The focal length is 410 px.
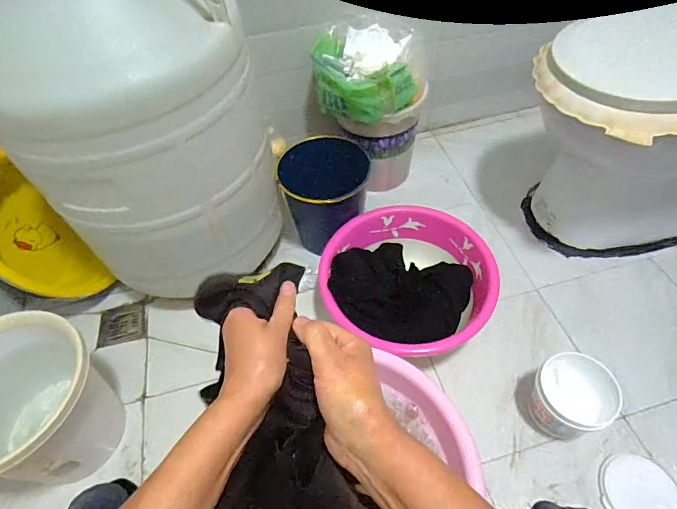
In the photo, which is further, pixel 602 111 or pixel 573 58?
pixel 573 58

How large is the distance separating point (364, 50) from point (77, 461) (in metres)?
0.99

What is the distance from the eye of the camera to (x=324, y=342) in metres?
0.32

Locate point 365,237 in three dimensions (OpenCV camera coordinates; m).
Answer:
(0.062, -0.040, 0.968)

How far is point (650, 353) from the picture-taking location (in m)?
0.84

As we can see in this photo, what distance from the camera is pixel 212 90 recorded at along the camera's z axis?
2.029ft

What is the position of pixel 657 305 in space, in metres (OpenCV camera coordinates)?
(0.706, 0.113, 0.917)

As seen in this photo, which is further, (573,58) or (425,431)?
(573,58)

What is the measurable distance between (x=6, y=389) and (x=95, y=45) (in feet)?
1.95

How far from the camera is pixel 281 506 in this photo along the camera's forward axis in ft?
2.08

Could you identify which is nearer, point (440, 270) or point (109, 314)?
point (440, 270)

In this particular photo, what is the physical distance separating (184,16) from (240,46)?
92 millimetres

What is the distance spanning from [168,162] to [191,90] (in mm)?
118

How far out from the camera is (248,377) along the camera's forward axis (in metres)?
0.34

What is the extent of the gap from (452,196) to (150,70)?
0.82 m

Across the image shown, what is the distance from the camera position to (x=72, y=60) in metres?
0.53

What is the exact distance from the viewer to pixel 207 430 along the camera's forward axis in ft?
1.04

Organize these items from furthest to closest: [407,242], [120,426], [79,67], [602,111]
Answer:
[407,242], [120,426], [602,111], [79,67]

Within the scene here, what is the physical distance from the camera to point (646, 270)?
0.97 meters

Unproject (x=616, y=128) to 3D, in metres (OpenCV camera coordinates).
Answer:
(0.458, -0.208, 0.681)

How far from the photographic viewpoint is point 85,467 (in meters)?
0.73

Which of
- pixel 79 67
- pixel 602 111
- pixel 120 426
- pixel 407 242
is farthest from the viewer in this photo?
pixel 407 242

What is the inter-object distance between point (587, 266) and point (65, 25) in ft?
3.58
